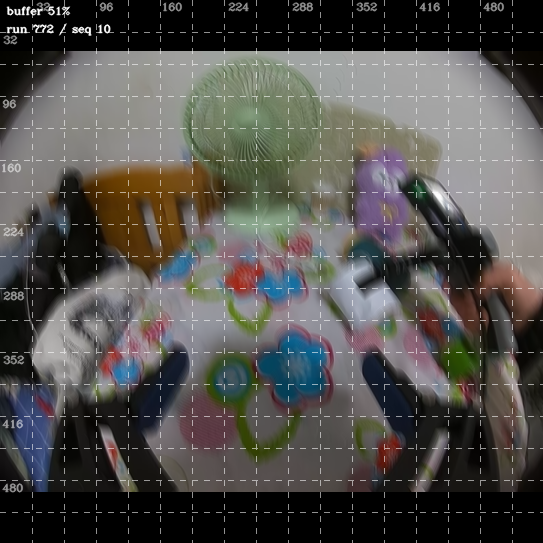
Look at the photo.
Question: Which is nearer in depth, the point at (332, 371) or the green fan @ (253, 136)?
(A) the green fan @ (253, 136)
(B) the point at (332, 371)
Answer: (B)

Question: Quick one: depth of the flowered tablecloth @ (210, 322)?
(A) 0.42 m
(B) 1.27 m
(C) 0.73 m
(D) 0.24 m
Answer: (D)

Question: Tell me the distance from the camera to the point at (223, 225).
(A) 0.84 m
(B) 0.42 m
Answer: (B)

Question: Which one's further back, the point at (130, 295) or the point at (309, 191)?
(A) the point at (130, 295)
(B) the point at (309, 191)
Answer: (B)

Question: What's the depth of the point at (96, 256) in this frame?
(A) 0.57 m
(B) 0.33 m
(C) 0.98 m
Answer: (A)

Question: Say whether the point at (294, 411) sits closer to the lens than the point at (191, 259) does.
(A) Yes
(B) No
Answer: (A)

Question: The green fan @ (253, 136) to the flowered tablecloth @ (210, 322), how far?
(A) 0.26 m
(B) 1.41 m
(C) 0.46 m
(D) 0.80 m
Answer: (A)

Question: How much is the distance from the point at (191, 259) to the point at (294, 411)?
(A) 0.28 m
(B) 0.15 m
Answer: (A)

